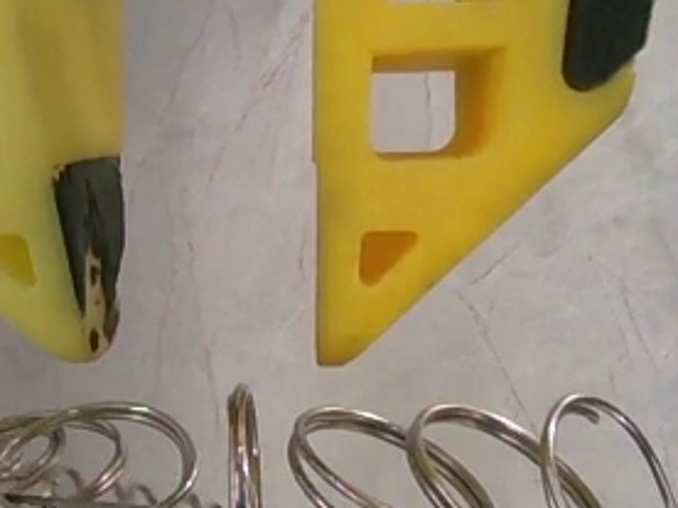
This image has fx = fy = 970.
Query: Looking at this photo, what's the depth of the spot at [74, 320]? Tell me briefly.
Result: Looks like 9 cm.
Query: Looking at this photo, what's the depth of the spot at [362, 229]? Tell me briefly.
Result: Looks like 8 cm.
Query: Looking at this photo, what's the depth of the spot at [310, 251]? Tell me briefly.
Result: Looks like 29 cm.
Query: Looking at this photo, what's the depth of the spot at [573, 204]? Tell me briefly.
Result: Looks like 29 cm.
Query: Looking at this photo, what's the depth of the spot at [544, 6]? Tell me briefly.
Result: Looks like 7 cm.
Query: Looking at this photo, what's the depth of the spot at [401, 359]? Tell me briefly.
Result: Looks like 28 cm.
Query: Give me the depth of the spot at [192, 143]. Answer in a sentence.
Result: The camera is 31 cm from the spot at [192, 143].
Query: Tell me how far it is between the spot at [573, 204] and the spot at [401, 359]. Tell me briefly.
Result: About 7 cm, straight-line.
